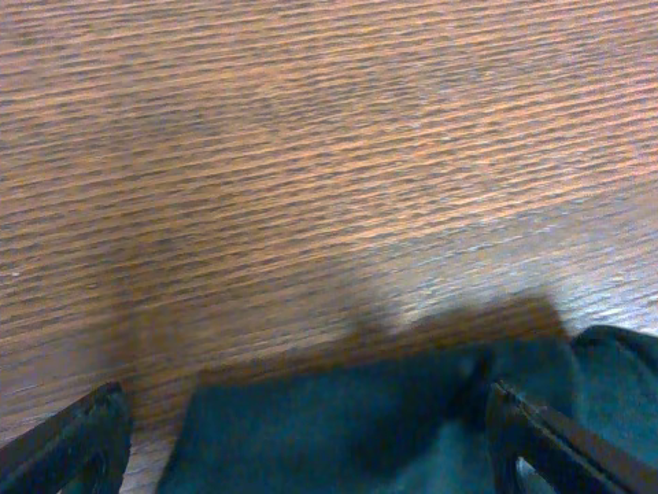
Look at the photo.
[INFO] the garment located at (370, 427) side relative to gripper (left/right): right
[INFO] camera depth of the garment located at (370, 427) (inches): 4.1
